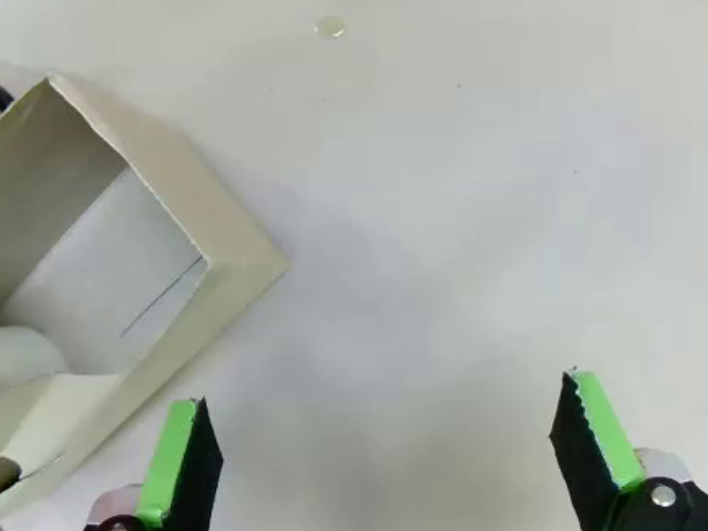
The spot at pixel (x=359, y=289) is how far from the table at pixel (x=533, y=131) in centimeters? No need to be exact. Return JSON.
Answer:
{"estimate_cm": 10}
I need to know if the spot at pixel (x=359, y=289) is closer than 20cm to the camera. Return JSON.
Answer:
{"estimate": false}
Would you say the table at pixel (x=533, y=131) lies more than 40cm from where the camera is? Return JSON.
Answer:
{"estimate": false}
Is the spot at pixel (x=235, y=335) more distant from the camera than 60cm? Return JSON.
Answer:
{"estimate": false}
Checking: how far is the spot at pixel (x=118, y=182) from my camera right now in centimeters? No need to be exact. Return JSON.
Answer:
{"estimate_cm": 26}
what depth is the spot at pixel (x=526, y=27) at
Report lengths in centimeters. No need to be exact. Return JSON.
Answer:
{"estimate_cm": 23}
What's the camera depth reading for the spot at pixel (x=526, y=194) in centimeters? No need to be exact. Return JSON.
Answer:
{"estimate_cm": 23}
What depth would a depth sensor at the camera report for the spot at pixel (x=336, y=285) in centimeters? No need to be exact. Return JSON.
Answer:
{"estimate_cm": 24}
